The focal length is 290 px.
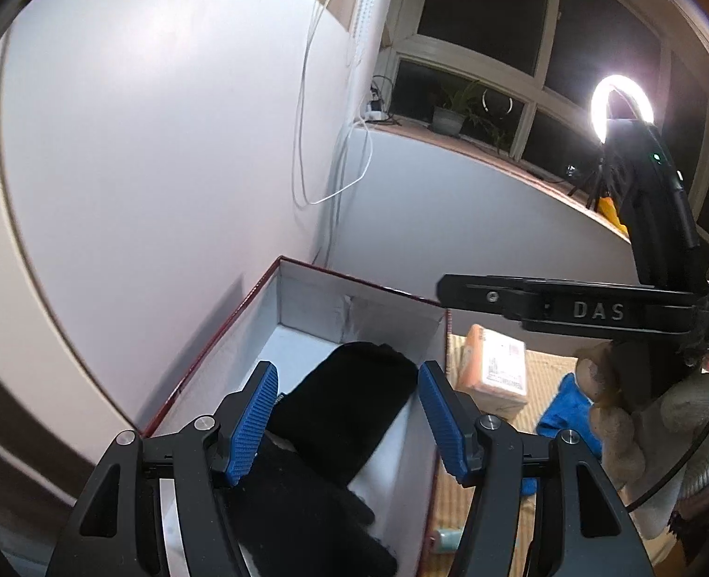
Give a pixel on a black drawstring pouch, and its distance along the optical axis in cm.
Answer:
(350, 411), 26.2 cm

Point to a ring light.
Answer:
(622,107)

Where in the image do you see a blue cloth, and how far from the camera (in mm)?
(566, 406), 287 mm

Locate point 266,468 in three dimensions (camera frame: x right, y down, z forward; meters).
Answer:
(-0.073, 0.149, 0.199)

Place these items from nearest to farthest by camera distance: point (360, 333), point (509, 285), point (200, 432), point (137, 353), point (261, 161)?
point (200, 432) → point (509, 285) → point (137, 353) → point (261, 161) → point (360, 333)

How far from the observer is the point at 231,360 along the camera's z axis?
0.824ft

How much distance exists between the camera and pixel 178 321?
0.628 feet

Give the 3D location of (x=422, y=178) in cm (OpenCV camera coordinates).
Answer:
(15.7, -25.5, 62.3)

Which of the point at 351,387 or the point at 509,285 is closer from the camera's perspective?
the point at 509,285

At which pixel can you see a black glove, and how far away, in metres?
(304, 519), 0.168 metres

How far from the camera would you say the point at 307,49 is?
0.820ft

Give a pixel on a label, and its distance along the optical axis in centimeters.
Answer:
[495, 369], 30.4 centimeters

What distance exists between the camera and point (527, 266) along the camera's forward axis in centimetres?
69.3

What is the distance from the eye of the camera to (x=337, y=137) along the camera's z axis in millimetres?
545

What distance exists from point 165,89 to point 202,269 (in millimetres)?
145

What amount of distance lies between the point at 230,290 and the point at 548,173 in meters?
1.55

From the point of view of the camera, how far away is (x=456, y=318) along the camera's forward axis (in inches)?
32.09

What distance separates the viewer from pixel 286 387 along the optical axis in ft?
0.94

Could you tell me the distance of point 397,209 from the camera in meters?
0.68

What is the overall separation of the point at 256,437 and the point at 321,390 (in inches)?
7.95

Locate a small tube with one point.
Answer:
(449, 540)

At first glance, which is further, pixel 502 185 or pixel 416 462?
pixel 502 185

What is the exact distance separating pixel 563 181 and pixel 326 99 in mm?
1402
